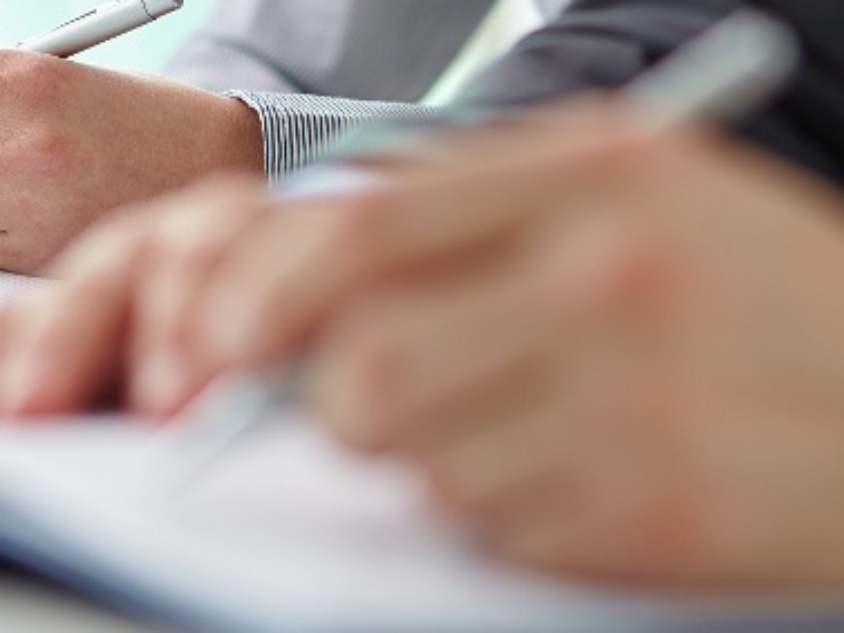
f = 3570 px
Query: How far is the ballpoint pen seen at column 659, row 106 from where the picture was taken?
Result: 58.5 cm
